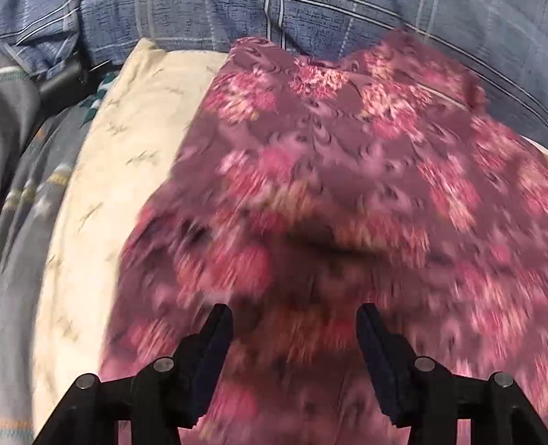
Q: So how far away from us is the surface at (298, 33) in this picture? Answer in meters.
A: 0.244
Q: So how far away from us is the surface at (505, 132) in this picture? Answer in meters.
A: 0.218
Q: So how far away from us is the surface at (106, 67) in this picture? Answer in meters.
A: 0.248
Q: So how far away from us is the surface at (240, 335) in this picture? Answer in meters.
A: 0.137
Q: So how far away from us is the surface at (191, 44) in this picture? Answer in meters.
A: 0.256
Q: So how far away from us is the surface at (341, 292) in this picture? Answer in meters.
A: 0.149
